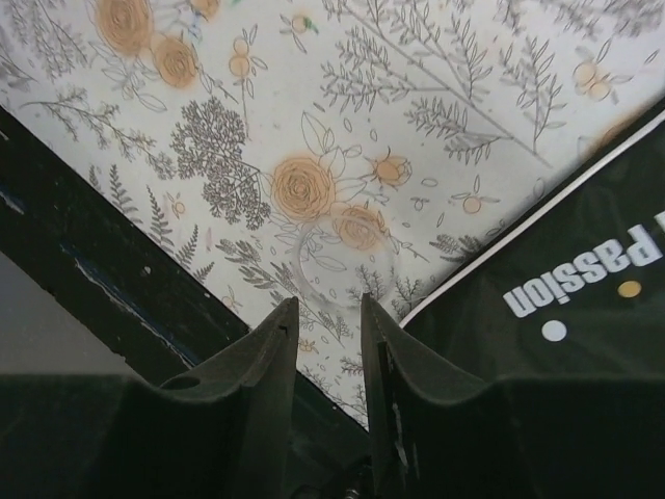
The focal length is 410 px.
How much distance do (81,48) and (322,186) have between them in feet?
0.587

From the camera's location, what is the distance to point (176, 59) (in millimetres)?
240

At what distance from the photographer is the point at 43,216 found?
32.0 cm

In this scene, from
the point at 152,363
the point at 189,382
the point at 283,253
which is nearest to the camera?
the point at 189,382

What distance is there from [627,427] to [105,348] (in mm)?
398

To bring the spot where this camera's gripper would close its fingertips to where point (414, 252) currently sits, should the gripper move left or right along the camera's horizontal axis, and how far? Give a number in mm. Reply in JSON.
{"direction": "right", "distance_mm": 49}

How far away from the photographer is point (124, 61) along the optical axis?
0.823ft

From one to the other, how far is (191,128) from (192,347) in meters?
0.169

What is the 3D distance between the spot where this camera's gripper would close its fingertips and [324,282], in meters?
0.114

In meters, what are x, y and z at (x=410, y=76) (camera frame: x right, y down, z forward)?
(0.040, -0.090, 0.206)

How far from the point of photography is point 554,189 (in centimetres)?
19.9

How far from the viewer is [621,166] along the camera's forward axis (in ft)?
0.590

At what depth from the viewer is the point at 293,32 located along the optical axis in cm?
21.5

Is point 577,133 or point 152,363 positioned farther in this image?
point 152,363

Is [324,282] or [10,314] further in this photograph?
[10,314]

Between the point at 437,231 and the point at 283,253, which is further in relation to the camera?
the point at 283,253

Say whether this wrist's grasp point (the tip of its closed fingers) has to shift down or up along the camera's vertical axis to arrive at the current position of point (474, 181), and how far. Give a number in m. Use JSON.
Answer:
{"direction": "up", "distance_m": 0.057}

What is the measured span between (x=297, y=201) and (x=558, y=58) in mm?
152

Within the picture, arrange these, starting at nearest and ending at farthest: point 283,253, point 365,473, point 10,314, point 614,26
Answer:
point 614,26 < point 283,253 < point 365,473 < point 10,314

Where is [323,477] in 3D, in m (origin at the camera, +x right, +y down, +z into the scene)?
(-0.007, 0.180, 0.326)

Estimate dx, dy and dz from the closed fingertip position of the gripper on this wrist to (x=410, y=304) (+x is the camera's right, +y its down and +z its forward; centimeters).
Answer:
(4.9, 1.2, 10.2)

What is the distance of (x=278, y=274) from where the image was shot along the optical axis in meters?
0.272

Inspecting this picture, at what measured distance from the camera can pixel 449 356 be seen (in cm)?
23.0

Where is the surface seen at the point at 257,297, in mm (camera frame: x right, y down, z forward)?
(-53, 30, 284)

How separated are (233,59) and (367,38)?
7.8cm

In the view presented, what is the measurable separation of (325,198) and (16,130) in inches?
9.55

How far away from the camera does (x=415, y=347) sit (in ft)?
0.315
